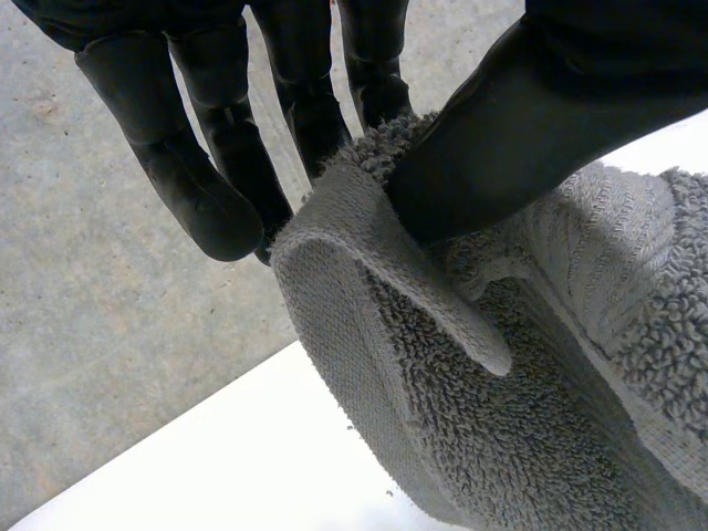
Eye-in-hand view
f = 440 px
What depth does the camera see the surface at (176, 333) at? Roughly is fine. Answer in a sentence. The surface at (176, 333) sits about 574 millimetres away.
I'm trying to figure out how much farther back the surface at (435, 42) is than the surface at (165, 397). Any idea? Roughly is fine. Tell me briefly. Around 127 millimetres deeper.
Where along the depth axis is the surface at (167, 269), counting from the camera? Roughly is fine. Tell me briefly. 565 millimetres, roughly.
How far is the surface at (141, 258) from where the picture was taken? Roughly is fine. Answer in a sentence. It's 552 millimetres away.
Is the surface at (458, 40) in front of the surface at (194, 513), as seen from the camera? no
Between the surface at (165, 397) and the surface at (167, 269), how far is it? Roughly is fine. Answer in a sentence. The distance is about 171 millimetres.
